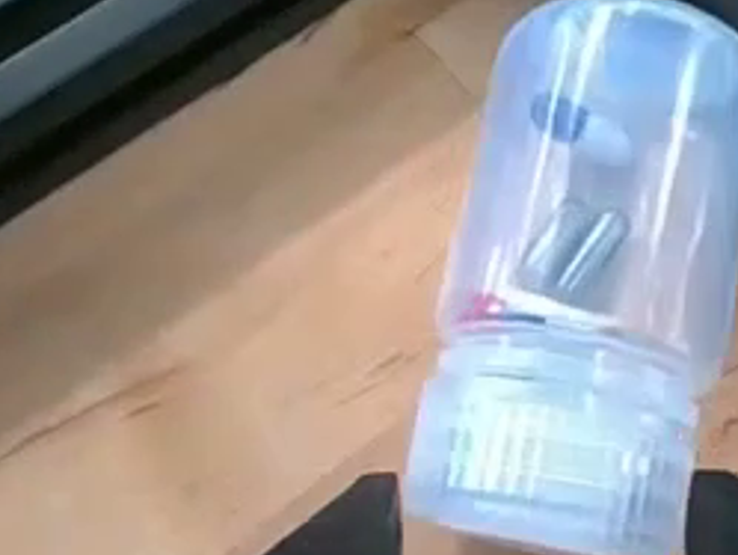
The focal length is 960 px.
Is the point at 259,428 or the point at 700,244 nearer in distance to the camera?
the point at 700,244

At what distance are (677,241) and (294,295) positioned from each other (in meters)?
0.054

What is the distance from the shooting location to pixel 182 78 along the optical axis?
0.137m

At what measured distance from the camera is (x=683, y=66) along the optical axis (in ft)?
0.353

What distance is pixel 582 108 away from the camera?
107 mm

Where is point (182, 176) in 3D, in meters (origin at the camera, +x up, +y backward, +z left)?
(0.014, -0.139, 0.026)

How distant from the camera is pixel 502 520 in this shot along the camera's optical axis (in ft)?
0.316

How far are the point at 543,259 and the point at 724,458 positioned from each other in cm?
4.5

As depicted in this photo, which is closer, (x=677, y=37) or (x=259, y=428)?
(x=677, y=37)

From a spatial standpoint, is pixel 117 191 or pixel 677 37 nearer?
pixel 677 37

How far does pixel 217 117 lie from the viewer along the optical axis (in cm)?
14.2

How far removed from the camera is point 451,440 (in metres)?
0.100

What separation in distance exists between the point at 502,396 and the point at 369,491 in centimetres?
1.7

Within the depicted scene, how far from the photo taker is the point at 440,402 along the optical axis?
0.339ft

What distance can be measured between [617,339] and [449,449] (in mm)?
21

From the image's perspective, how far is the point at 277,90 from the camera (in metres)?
0.143

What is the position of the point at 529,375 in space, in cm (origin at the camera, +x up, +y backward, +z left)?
(-1.0, -9.9, -1.7)

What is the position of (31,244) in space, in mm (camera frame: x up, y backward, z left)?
(4, -137, 45)

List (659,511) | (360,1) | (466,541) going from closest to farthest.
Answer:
(659,511)
(466,541)
(360,1)

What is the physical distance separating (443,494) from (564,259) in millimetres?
28

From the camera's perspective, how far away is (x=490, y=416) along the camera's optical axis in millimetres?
98

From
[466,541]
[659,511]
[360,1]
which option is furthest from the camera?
[360,1]

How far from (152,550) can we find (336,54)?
74mm
